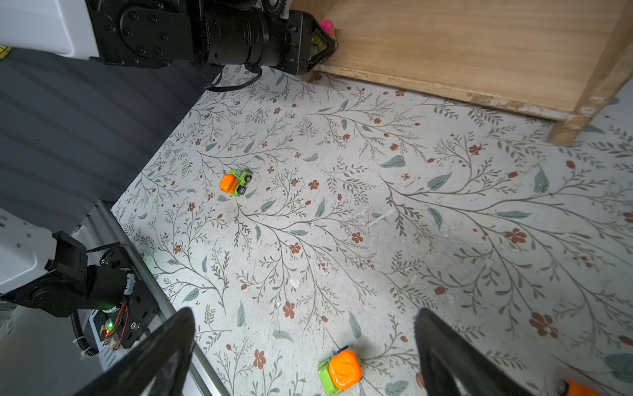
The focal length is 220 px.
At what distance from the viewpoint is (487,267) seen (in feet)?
0.75

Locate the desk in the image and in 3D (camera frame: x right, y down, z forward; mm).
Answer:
(445, 223), at (165, 34, 259)

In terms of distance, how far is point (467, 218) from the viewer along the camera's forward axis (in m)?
0.25

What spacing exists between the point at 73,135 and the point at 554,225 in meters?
0.85

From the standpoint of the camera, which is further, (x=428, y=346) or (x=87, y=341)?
(x=87, y=341)

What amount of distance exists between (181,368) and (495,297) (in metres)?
0.27

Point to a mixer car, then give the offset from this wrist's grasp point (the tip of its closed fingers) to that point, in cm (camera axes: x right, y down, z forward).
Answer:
(236,182), offset (-11.7, -6.7, 29.0)

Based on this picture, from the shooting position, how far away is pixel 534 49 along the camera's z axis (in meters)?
0.23

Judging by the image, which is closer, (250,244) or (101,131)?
(250,244)

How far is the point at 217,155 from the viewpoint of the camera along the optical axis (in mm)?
475

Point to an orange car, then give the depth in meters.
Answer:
(338,373), 0.209 meters

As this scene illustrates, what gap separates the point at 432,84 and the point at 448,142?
7.7cm

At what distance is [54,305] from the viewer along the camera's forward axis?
0.31 m

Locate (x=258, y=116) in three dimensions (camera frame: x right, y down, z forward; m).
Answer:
(-0.100, -0.153, 0.479)

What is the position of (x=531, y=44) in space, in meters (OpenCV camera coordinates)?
(0.245, -0.150, 0.239)

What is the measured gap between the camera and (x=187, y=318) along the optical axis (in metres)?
0.09

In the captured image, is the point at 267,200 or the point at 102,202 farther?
the point at 102,202

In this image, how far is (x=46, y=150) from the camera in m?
0.49

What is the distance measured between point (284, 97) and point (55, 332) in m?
0.63

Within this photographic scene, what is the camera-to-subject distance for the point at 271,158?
1.348 feet
